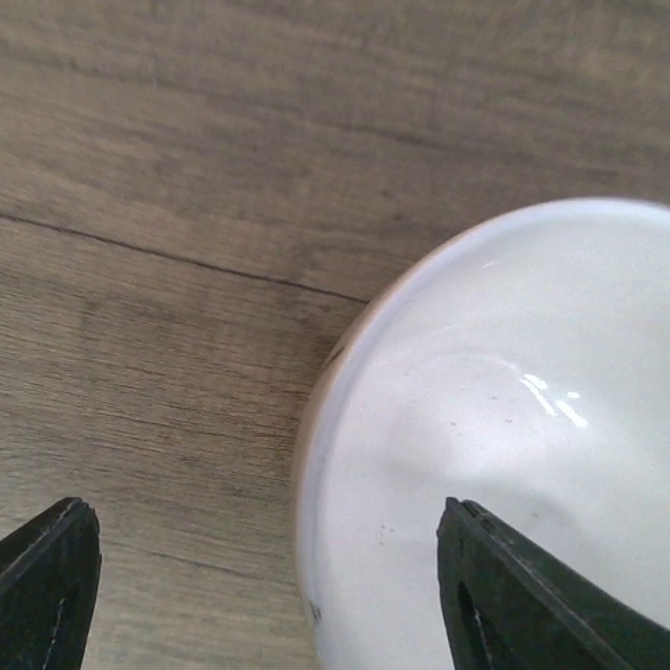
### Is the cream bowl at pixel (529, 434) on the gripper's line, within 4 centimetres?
no

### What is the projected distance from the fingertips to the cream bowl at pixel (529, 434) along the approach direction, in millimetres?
58

